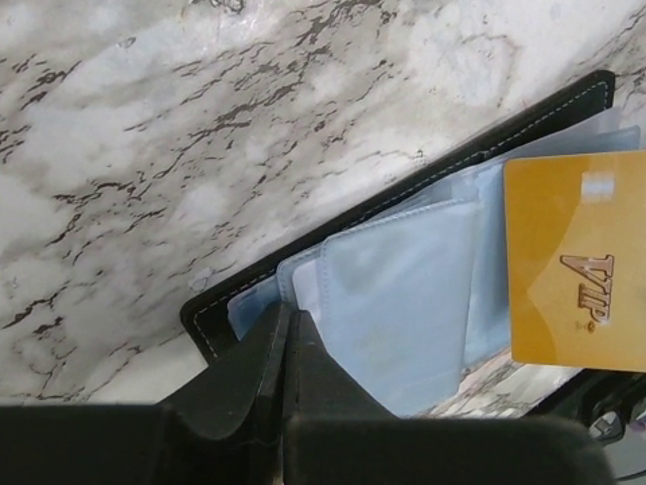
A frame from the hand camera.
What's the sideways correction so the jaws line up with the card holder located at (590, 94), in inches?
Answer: It comes to 3.9 in right.
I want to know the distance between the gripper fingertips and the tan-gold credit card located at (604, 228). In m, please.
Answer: Close to 0.104 m.
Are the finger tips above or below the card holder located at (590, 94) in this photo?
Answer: In the photo, the finger tips are below the card holder located at (590, 94).
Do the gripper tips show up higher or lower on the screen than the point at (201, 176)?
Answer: In the picture, the gripper tips appear lower than the point at (201, 176).
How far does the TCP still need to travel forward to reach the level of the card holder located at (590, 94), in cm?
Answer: Close to 6.9 cm.
